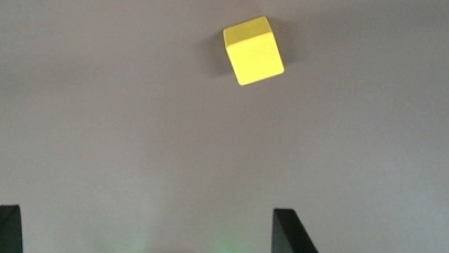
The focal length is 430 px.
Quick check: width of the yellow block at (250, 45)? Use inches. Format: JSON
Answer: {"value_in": 2.0}
